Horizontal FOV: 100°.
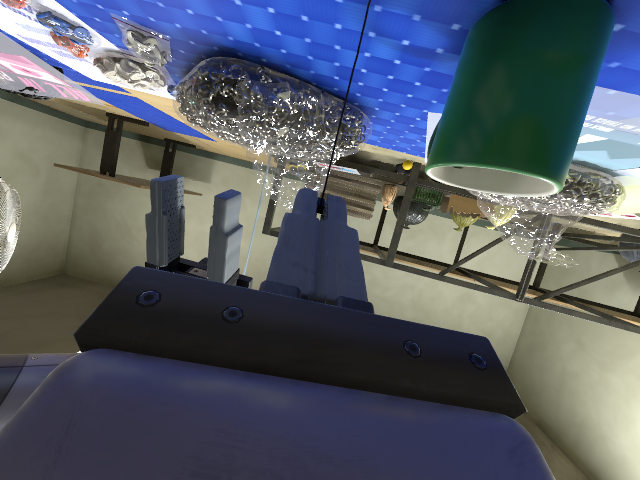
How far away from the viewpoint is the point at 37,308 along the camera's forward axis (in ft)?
12.589

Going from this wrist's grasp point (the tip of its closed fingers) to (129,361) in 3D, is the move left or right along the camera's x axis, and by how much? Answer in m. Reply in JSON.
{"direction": "left", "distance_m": 0.031}

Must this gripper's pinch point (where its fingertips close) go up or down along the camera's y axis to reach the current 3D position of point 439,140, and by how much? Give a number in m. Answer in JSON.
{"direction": "up", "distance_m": 0.050}

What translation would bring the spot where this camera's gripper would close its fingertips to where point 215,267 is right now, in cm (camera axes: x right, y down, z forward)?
(-8.4, 3.7, 6.8)

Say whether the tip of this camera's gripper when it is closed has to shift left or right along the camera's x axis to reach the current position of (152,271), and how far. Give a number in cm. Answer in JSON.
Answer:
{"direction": "left", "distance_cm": 3.7}

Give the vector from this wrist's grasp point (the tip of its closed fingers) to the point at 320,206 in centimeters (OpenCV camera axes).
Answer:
(0.2, -0.3, -1.0)

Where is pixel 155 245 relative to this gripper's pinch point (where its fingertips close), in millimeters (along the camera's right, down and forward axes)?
(-134, 19, 69)

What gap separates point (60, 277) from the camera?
489.1 centimetres

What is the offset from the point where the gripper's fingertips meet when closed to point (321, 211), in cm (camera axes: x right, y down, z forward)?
(0.3, 0.0, -0.9)

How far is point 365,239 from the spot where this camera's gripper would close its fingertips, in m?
4.665

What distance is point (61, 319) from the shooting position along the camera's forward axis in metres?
3.729

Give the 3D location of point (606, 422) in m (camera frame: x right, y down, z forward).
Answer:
(3.410, 2.172, 3.200)

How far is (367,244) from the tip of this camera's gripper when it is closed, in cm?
320.7

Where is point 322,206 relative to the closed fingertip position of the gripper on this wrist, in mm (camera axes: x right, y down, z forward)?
(3, -3, -10)

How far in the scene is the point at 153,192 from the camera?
20.5 cm

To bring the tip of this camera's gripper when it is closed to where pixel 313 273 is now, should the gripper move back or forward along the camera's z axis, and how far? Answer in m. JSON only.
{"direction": "back", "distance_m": 0.060}

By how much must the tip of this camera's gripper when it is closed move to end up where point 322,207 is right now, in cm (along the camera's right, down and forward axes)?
(0.3, -0.2, -1.0)
